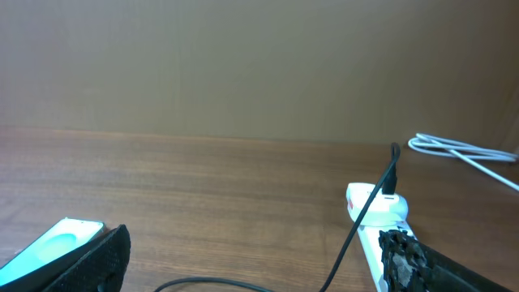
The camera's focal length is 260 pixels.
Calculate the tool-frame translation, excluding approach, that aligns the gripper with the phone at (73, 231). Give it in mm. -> The gripper should go 243 millimetres to the left and 174 millimetres down.
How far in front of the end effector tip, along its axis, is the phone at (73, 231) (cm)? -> That'd be 19.1 centimetres.
